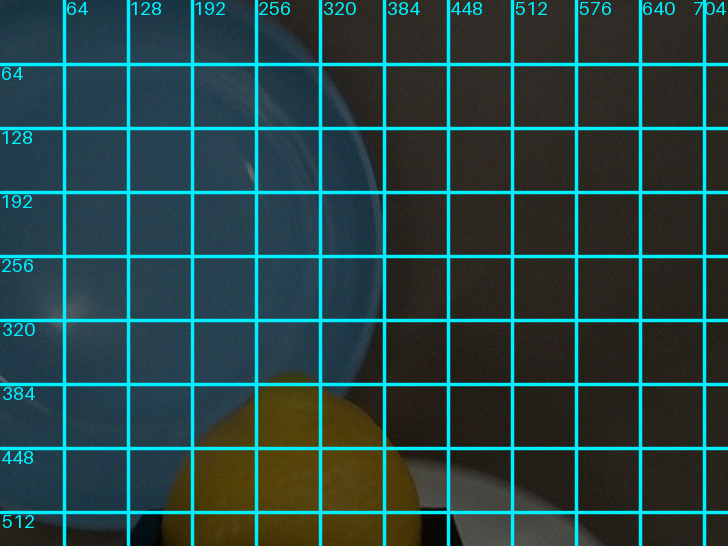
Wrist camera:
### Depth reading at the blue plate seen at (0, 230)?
0.237 m

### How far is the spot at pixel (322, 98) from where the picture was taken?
0.236 m

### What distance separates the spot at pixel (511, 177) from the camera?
0.260 m

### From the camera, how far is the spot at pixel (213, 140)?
0.244 m

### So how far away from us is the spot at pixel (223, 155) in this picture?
0.244 m

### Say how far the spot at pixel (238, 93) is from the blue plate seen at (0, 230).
0.102 m

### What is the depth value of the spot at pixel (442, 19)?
0.261 m

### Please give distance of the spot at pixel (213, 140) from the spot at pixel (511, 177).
0.116 m

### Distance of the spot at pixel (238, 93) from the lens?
0.243 m

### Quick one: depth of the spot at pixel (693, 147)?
0.266 m

